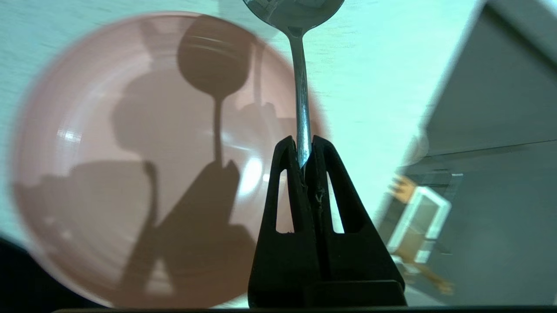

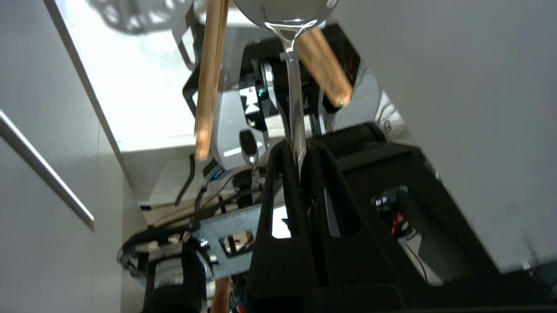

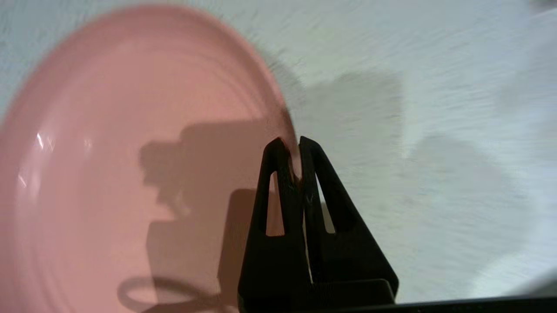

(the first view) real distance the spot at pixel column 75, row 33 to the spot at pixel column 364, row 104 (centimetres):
21.3
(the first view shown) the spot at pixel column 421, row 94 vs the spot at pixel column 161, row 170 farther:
spot at pixel column 421, row 94
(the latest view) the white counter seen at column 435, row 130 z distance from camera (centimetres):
17.4
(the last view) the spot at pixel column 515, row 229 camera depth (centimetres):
16.5
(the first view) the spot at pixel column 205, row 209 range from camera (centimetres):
19.4
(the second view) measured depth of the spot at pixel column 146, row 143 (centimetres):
113.6
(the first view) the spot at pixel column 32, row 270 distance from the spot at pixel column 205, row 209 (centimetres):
10.9
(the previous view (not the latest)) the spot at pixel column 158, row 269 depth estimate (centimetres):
41.1
